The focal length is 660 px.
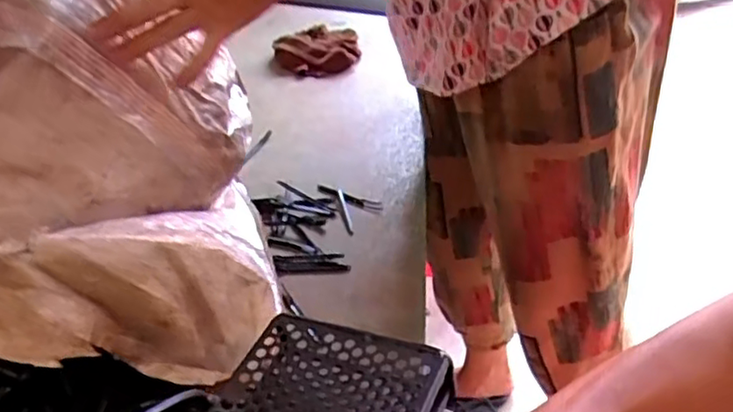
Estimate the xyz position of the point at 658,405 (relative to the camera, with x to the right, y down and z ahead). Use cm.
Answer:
(14.4, 9.8, 32.5)

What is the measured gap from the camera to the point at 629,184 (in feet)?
2.291

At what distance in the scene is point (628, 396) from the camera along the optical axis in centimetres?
33.4

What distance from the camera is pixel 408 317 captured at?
619 millimetres

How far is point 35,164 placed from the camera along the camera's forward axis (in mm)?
504

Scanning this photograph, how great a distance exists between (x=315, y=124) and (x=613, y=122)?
1.380 feet

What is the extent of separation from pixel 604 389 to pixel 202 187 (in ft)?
1.394

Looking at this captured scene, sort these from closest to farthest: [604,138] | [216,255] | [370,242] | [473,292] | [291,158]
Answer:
[216,255] < [604,138] < [370,242] < [291,158] < [473,292]

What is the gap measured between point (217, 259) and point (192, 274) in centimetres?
2.9

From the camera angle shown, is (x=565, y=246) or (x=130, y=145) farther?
(x=565, y=246)

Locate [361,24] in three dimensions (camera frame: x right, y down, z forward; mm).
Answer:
(-9, -327, 1184)

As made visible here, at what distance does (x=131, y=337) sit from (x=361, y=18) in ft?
2.671

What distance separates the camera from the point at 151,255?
1.643 feet

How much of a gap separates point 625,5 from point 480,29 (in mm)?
134

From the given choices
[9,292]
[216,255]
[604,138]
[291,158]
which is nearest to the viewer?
[9,292]

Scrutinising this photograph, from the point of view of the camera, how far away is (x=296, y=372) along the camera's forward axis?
0.487 m

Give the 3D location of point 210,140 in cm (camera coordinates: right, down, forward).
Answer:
(-15.1, -6.3, 64.0)

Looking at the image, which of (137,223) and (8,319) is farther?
(137,223)

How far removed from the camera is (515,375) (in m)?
1.162

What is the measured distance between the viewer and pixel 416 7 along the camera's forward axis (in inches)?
27.48

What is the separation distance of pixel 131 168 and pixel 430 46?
0.340 m

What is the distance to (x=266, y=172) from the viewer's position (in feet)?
2.754

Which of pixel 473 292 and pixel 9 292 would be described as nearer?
pixel 9 292
